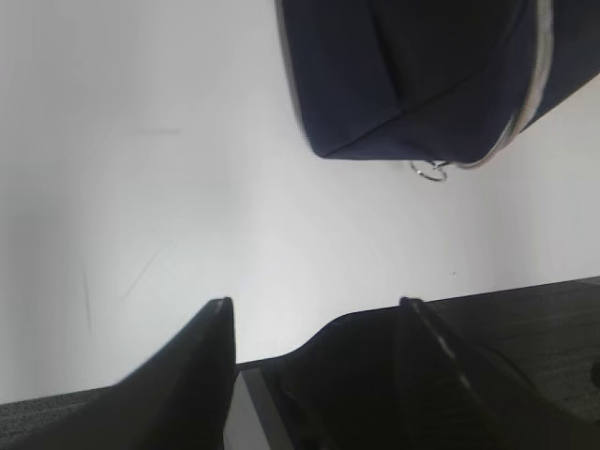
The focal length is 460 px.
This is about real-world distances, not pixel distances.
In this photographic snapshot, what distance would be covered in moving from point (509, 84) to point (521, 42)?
2.1 centimetres

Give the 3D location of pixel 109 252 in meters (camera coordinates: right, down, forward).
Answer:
(-0.138, 0.031, 0.336)

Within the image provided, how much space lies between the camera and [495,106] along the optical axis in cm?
22.2

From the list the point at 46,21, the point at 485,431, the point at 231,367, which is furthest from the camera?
the point at 46,21

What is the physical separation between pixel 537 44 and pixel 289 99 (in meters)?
0.194

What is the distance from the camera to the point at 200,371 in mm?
87

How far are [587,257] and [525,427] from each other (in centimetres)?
43.1

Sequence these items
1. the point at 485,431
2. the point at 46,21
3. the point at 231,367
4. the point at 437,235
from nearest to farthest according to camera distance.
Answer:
the point at 485,431
the point at 231,367
the point at 46,21
the point at 437,235

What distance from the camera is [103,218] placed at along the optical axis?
0.336 metres

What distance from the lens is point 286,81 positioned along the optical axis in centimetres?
36.7

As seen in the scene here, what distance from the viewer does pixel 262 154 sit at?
362 mm

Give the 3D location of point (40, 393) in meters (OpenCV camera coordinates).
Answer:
(-0.181, 0.128, 0.325)

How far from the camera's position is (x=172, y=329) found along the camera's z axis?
346mm

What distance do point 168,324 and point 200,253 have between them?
5.7cm

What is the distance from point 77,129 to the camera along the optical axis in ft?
1.091

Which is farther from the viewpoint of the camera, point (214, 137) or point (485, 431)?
point (214, 137)

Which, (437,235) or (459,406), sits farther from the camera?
(437,235)

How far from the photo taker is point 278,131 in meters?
0.365

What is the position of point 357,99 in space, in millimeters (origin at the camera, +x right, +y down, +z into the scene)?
(37, -70, 292)

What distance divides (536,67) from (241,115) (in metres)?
0.210

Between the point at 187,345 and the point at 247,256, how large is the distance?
0.268 m

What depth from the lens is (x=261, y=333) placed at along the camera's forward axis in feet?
1.183

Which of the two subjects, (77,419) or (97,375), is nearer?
(77,419)
